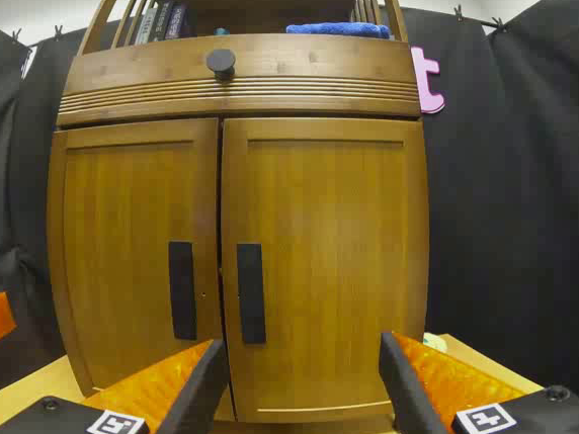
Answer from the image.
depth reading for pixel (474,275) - 103 cm
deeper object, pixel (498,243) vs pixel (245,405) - Pixel (498,243)
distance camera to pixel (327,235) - 42 cm
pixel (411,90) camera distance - 43 cm
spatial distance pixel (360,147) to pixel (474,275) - 91 cm
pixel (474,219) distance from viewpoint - 103 cm
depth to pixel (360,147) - 42 cm
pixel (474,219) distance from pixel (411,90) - 80 cm
